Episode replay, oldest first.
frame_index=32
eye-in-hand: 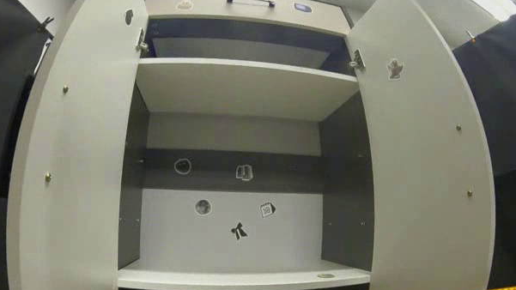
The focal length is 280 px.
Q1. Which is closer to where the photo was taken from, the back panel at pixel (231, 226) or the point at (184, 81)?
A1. the point at (184, 81)

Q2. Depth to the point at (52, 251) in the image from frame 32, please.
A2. around 17.4 cm

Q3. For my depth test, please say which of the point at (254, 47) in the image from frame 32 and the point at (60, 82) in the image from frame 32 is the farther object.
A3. the point at (254, 47) in the image from frame 32

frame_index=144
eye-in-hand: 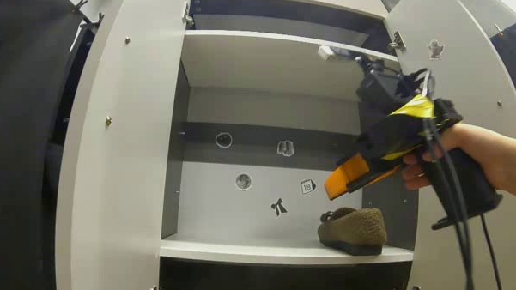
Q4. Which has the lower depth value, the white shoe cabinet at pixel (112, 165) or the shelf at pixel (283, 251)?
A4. the white shoe cabinet

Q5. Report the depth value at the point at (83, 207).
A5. around 15.9 cm

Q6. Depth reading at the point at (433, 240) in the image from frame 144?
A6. around 37.3 cm

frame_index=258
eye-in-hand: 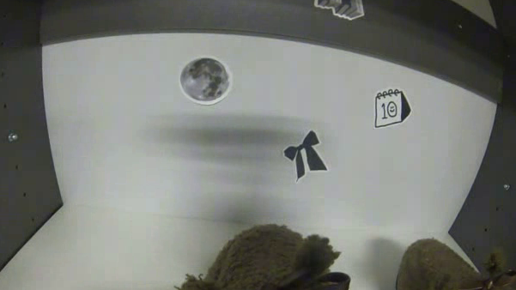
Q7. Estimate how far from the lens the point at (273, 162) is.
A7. around 26.1 cm

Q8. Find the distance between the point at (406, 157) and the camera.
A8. around 26.7 cm

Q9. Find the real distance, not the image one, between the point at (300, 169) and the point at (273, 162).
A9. around 2.9 cm

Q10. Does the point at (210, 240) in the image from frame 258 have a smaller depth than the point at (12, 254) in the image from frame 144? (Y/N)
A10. Y

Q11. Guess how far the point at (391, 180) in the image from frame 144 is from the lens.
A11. around 58.1 cm

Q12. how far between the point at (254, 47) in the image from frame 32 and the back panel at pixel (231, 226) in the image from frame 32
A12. around 54.6 cm

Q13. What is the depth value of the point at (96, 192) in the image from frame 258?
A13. around 26.3 cm

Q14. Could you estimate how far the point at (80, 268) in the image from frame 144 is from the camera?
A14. around 14.1 cm

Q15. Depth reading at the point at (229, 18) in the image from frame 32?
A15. around 58.3 cm

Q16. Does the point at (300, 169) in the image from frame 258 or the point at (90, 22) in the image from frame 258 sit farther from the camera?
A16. the point at (300, 169) in the image from frame 258

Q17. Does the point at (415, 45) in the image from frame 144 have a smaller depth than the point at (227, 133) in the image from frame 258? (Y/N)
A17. N

